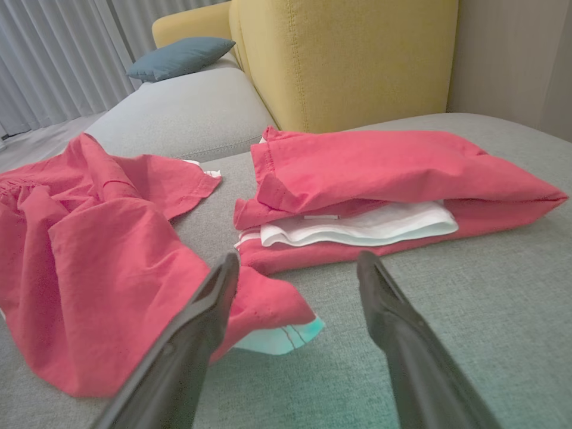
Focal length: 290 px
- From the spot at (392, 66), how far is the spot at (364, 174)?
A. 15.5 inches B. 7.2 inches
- A
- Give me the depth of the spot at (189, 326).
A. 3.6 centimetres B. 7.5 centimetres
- B
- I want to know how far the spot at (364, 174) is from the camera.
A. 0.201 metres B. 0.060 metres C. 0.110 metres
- A
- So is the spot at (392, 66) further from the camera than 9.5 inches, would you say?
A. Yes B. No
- A
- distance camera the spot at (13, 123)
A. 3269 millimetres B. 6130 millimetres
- A
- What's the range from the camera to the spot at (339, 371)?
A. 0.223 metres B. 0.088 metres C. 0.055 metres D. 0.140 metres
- D
